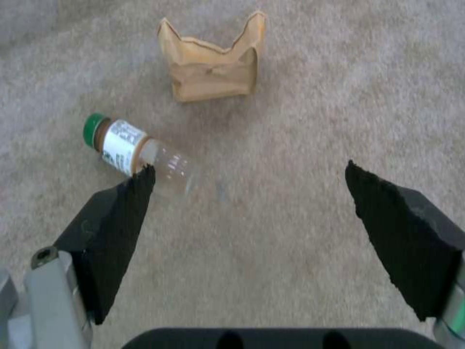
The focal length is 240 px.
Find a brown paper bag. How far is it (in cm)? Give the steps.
Position in the image: (206, 71)
Edge pixels: (167, 60), (260, 53)
Apparent span = √((260 − 167)² + (60 − 53)²) = 93 px
True span ≈ 12.9 cm
Depth = focal length × true span ÷ apparent span = 240 × 12.9 ÷ 93 = 33.3 cm
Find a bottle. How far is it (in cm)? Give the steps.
Position in the image: (125, 146)
Edge pixels: (84, 125), (191, 185)
Apparent span = √((191 − 84)² + (185 − 125)²) = 123 px
True span ≈ 16.0 cm
Depth = focal length × true span ÷ apparent span = 240 × 16.0 ÷ 123 = 31.2 cm
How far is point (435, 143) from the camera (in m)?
0.403
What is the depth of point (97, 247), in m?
0.076
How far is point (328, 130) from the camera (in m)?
0.400
